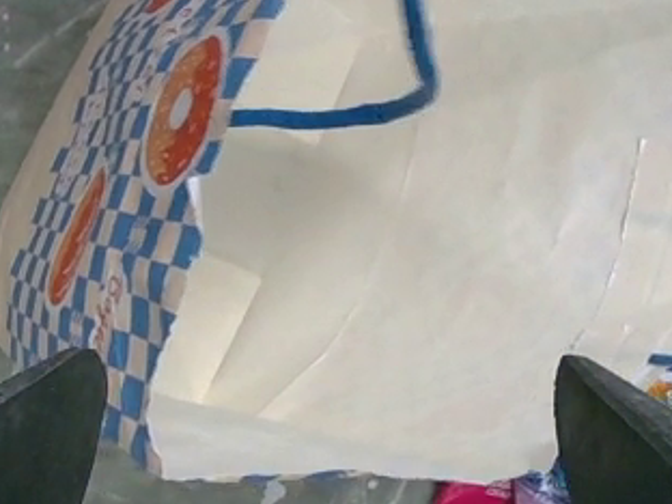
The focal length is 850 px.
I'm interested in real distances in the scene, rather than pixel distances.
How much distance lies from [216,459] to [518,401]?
0.643 ft

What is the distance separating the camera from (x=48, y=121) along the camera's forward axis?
0.406 meters

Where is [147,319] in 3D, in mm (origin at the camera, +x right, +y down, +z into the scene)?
(-51, 19, 232)

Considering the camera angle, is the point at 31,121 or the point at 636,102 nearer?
the point at 636,102

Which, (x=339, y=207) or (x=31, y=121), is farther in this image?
(x=339, y=207)

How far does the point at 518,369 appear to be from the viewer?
405 mm

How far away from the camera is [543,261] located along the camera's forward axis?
43.6cm

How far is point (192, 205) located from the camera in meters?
0.219

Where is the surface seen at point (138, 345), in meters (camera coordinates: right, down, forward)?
(-0.055, 0.026, 0.236)

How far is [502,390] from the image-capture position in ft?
1.310

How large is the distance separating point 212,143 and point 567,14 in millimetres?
262

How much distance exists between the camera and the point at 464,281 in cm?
46.2

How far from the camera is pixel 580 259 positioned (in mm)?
423

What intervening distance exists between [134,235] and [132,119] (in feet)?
0.155

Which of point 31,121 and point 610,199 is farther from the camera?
point 31,121

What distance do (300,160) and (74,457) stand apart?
0.424 meters

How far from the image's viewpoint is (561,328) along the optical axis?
0.410m

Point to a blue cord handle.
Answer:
(418, 33)
